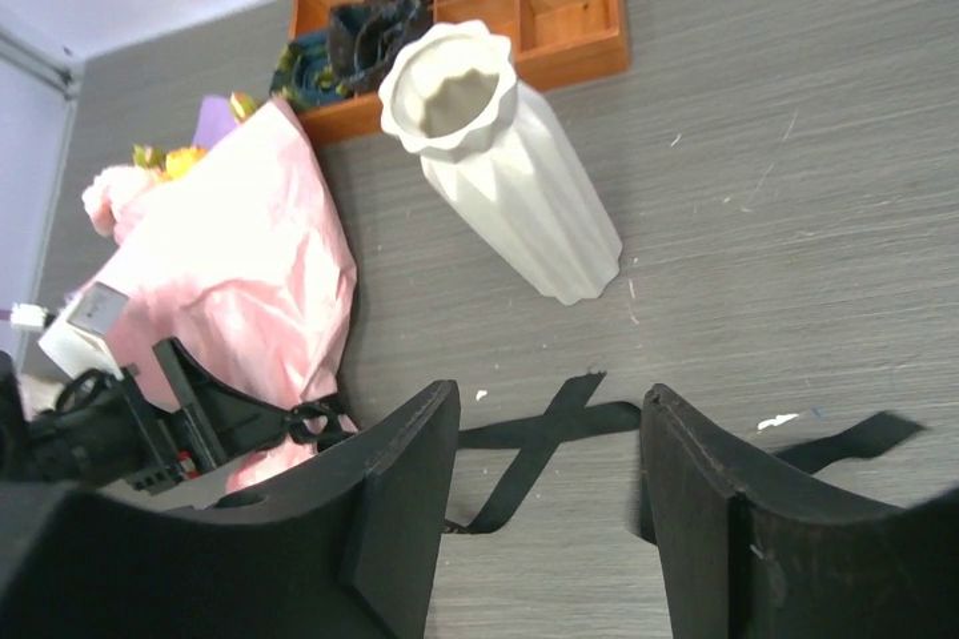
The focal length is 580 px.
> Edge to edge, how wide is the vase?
Approx. 2.9 inches
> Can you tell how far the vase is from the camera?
Approx. 11.1 inches
